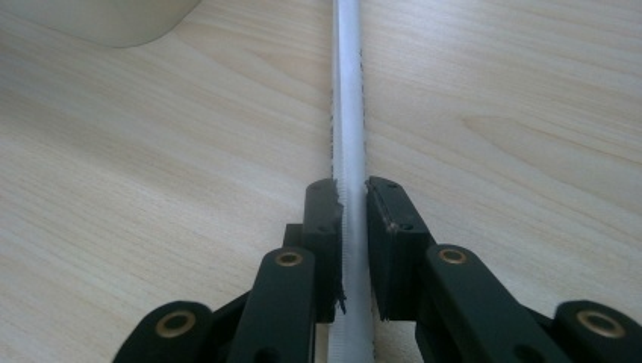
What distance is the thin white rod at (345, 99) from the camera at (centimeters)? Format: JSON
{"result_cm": 11.5}
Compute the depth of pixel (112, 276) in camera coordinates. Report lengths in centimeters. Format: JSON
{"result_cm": 11.1}
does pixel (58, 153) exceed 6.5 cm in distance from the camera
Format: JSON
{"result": true}
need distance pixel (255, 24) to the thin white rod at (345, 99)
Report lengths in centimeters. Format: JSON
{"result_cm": 7.8}
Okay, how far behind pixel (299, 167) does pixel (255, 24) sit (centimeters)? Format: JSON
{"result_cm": 3.4}
